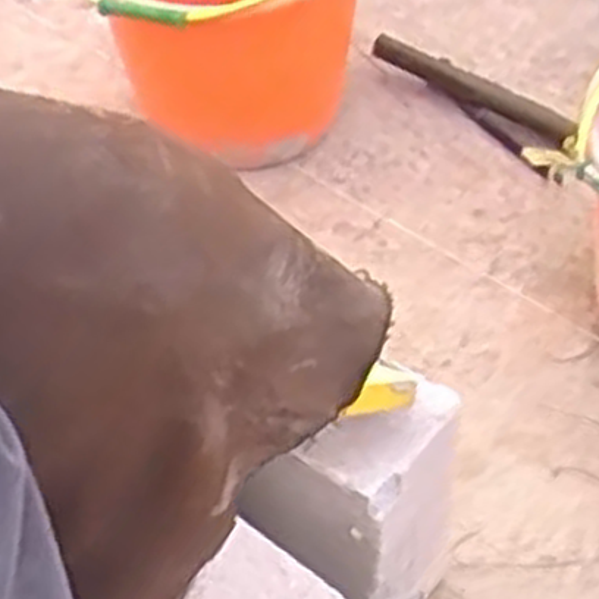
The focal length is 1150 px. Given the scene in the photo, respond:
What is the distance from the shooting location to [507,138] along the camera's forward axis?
1236 mm

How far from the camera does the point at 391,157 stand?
3.950 ft

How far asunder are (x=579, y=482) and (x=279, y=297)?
0.618m

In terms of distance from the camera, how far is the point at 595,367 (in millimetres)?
1001

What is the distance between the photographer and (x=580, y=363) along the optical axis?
1003 mm

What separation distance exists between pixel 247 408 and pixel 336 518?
0.338 meters

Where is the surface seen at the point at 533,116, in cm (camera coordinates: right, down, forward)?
(25.1, -19.6, 123.1)

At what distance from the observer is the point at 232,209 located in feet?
1.181

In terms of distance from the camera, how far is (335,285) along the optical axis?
1.251ft

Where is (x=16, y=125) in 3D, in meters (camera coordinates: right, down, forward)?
(-0.079, -0.049, 0.337)

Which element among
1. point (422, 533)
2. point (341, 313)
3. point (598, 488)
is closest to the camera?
point (341, 313)

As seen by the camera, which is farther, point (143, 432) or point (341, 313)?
point (341, 313)

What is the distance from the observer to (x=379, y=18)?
1.430 metres

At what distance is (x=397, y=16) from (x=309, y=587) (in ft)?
3.122

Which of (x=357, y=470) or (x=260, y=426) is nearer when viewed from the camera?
(x=260, y=426)

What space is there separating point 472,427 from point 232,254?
0.655 metres

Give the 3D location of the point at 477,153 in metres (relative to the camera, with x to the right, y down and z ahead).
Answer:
(0.188, -0.153, 1.208)

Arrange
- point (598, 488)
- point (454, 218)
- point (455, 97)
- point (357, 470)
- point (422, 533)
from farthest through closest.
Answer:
point (455, 97), point (454, 218), point (598, 488), point (422, 533), point (357, 470)

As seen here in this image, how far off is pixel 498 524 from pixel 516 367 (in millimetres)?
165

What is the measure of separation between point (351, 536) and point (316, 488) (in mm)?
38

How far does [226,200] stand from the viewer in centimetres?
36.0

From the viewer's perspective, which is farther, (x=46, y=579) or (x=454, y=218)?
(x=454, y=218)

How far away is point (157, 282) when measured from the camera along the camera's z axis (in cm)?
33.1
